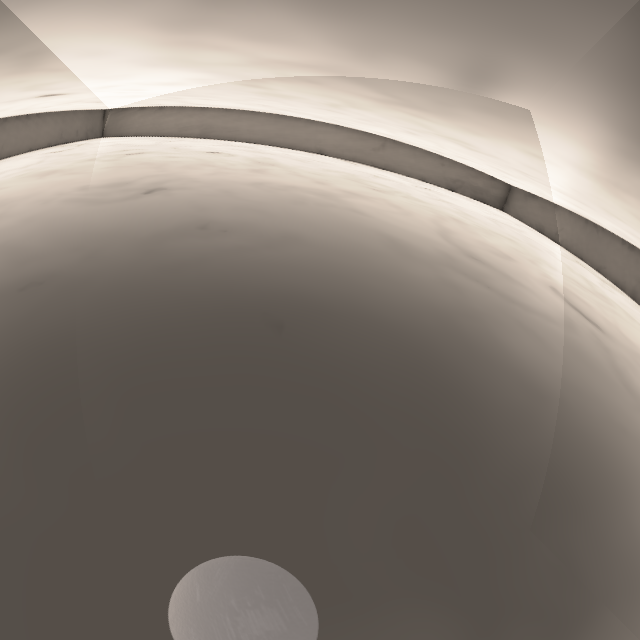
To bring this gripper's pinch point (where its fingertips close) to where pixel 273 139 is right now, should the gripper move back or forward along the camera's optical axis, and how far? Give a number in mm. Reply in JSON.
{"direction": "forward", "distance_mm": 165}

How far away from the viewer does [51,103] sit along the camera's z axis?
113 millimetres

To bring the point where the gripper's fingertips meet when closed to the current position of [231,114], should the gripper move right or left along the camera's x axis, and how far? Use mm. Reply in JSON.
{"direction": "left", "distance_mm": 100}

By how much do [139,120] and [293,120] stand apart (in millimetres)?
186

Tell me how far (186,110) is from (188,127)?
2.1cm

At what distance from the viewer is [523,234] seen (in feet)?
0.605

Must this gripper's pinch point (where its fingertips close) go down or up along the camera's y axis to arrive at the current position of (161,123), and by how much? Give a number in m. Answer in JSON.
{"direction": "up", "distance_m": 0.236}

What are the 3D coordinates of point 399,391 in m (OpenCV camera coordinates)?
(0.008, 0.007, 0.029)

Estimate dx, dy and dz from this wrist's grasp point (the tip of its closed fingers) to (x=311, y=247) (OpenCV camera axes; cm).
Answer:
(-0.5, -2.2, -7.7)

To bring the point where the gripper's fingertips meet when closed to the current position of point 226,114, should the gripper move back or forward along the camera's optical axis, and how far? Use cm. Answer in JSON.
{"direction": "forward", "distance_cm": 14.6}

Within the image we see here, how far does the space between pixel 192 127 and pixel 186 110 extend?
0.023m

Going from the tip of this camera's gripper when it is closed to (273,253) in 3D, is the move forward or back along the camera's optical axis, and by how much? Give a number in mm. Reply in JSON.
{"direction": "back", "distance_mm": 83}

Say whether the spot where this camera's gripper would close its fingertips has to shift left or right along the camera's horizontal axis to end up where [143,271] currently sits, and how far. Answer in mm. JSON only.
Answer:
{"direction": "left", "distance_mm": 27}

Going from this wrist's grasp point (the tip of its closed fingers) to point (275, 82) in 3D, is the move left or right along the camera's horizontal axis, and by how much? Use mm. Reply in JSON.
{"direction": "left", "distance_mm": 19}

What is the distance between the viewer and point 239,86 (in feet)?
0.347

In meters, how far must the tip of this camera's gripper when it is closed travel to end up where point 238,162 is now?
0.100

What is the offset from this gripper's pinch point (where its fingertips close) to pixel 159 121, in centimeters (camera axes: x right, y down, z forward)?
(-18.9, -23.8, 14.2)

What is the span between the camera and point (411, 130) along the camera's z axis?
15.3 cm

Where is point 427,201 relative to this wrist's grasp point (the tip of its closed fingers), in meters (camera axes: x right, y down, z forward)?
(0.058, -0.076, 0.028)

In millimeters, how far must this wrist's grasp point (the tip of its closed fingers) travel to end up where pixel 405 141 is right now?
250
